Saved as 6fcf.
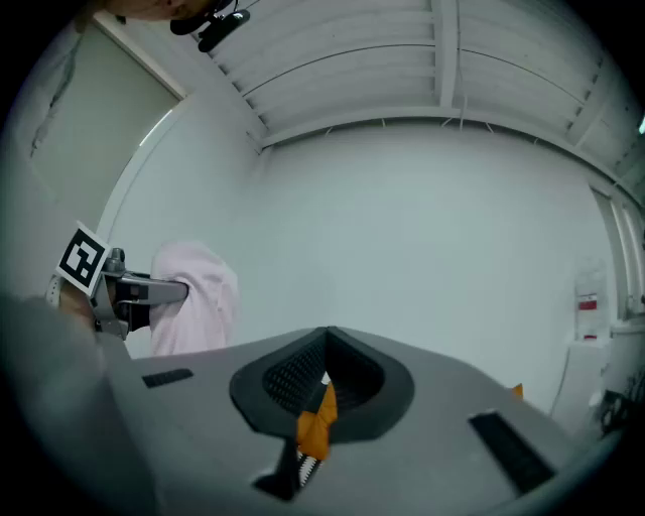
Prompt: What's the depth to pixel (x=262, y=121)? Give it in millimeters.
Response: 1393 millimetres

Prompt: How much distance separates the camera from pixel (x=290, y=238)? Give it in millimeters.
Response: 1133 millimetres

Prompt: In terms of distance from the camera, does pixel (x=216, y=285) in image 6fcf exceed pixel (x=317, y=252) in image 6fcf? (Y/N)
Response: N

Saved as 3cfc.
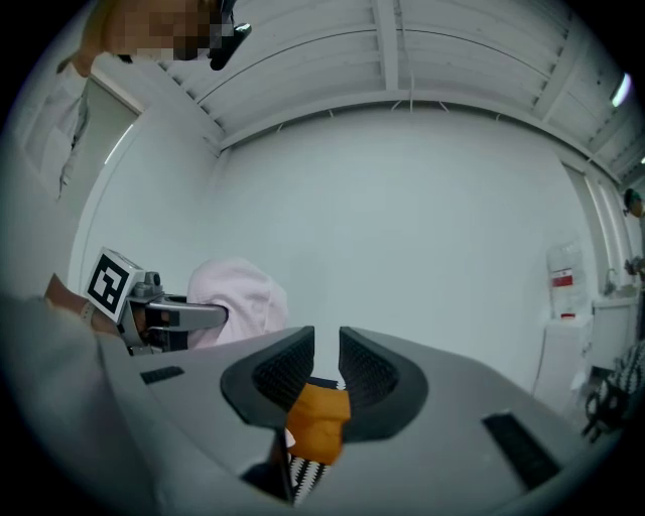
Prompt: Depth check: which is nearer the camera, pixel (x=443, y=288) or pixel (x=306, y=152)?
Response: pixel (x=443, y=288)

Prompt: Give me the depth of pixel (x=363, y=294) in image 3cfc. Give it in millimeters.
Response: 774 millimetres

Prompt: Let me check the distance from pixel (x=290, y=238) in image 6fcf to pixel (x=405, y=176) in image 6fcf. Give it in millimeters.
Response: 971 millimetres

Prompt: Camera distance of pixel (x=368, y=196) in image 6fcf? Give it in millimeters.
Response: 1009 millimetres

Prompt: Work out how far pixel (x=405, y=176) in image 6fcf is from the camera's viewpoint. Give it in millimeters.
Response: 955 millimetres

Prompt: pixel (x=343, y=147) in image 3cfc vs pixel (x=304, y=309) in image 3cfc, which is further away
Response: pixel (x=343, y=147) in image 3cfc

